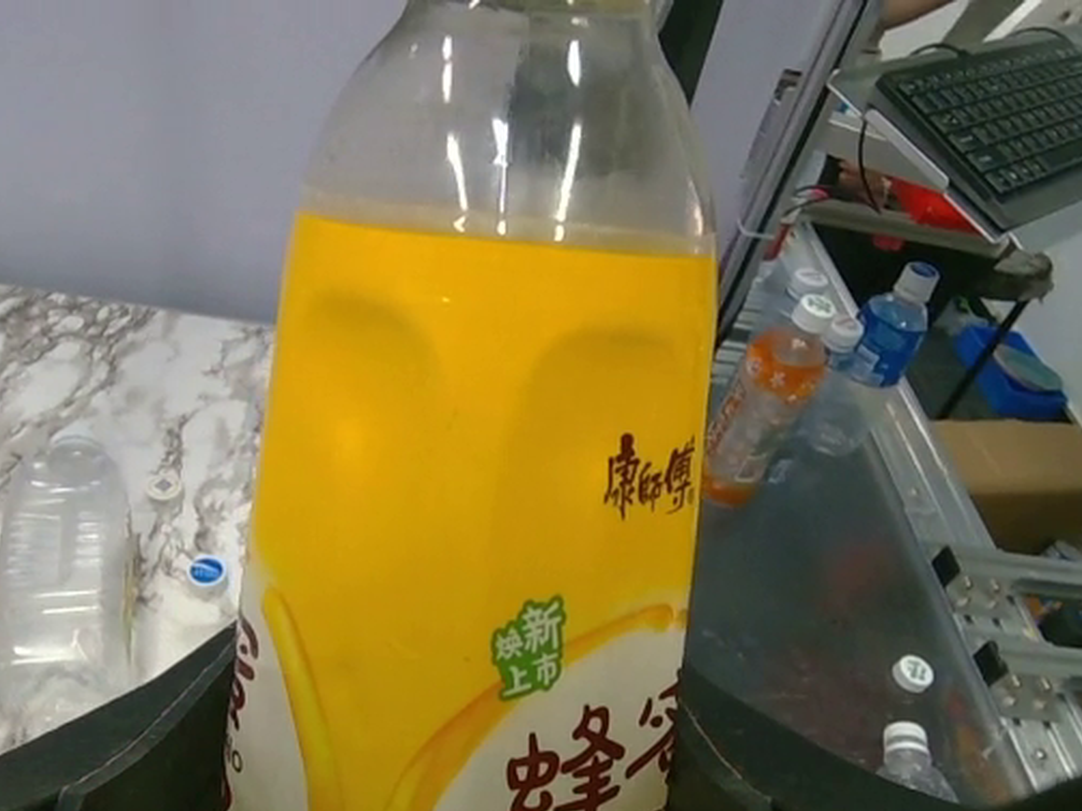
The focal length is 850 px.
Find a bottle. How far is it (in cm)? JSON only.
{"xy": [467, 579], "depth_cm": 8.0}
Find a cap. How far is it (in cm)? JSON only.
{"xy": [917, 280], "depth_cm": 77.2}
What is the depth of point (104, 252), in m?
0.873
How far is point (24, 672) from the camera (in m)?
0.521
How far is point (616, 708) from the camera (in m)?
0.088
